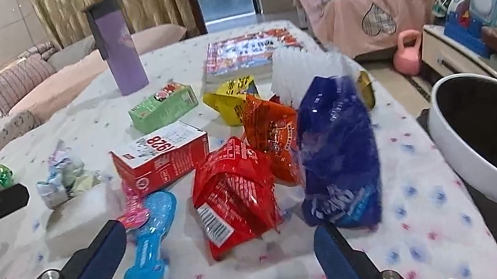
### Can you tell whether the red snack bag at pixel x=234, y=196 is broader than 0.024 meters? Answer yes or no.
Yes.

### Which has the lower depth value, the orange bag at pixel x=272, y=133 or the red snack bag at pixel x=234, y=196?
The red snack bag is closest.

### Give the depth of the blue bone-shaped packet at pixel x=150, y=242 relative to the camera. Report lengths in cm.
I'd say 18.2 centimeters.

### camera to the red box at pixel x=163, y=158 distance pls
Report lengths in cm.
The camera is 22.5 centimeters from the red box at pixel x=163, y=158.

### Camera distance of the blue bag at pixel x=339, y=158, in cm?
I'd say 12.3 centimeters.

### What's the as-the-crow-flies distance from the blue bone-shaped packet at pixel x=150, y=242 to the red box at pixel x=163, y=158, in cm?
Straight line: 7.6 centimeters.

